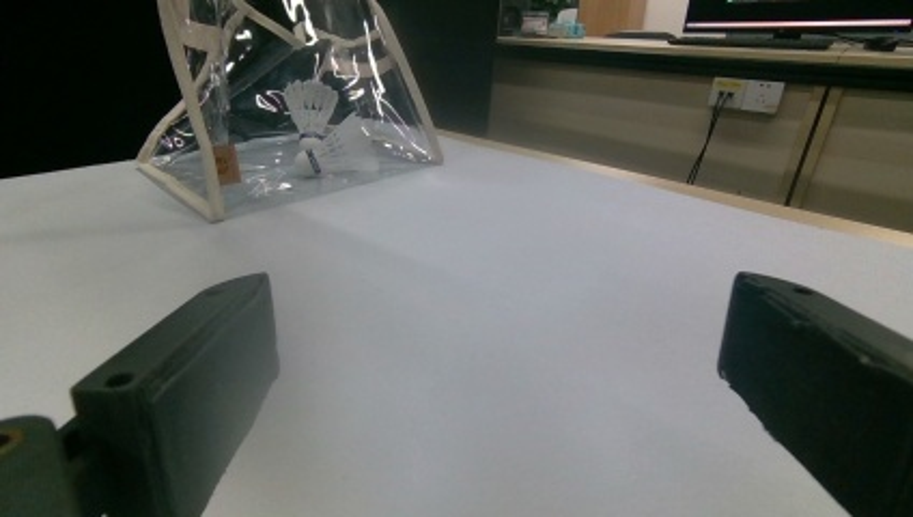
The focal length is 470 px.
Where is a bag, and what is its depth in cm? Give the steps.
Position in the image: (300, 121)
Edge pixels: (173, 110), (427, 110)
Size in the image = 427 - 173 = 254 px
Real size ~ 24.2 cm
Distance = focal length * real size / size in the image = 470 * 24.2 / 254 = 44.8 cm
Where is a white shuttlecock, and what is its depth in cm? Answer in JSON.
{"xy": [341, 154], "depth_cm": 45.8}
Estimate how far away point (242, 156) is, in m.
0.393
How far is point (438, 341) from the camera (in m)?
0.238
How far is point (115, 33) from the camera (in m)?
0.633
